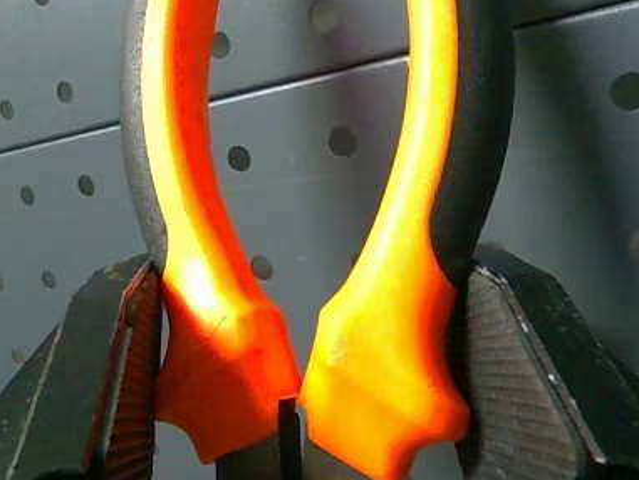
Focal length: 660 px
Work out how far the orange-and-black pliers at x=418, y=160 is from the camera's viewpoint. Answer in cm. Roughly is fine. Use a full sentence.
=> From where the picture was taken, the orange-and-black pliers at x=418, y=160 is about 8 cm away.
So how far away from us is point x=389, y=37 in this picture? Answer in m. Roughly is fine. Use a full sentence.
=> Point x=389, y=37 is at a depth of 0.12 m.
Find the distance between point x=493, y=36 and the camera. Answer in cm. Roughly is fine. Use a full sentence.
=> Measured from the camera, point x=493, y=36 is 8 cm away.
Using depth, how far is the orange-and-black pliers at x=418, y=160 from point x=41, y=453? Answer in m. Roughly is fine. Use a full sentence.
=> Measured point to point, the orange-and-black pliers at x=418, y=160 and point x=41, y=453 are 0.05 m apart.
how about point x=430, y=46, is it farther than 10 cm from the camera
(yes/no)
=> No
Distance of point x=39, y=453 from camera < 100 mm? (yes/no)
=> Yes
